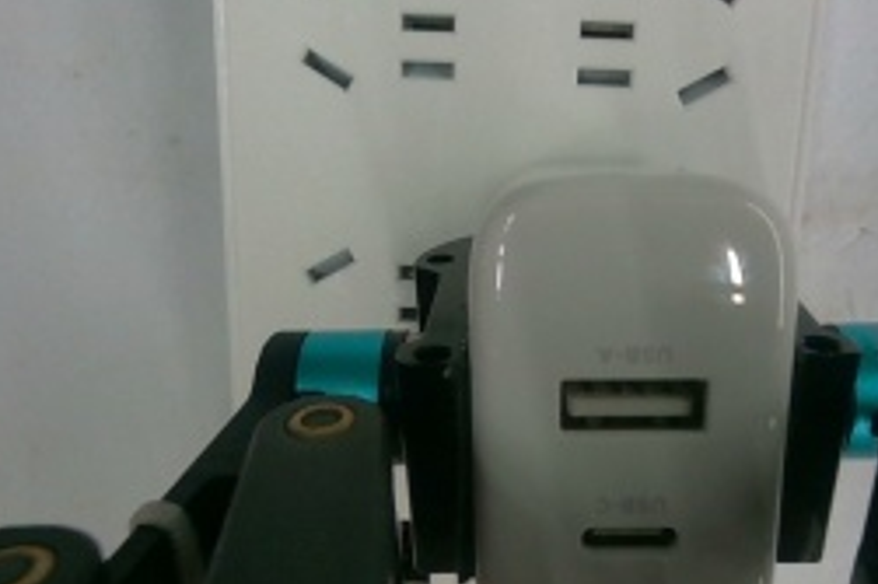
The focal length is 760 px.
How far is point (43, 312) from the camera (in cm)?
14.7
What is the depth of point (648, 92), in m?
0.108
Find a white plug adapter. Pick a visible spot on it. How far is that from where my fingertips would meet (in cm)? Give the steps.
Where the fingertips would meet: at (594, 382), depth: about 11.2 cm
White plug adapter: at (631, 278), depth: about 6.5 cm
Forward = object depth - fingertip depth = 6.5 - 11.2 = -4.7 cm
Right of the fingertips: about 0.0 cm
Down from the fingertips: about -1.2 cm
Distance = sqrt(forward^2 + right^2 + down^2) = sqrt((-4.7)^2 + 0.0^2 + (-1.2)^2) = 4.9 cm
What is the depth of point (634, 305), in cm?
6.6
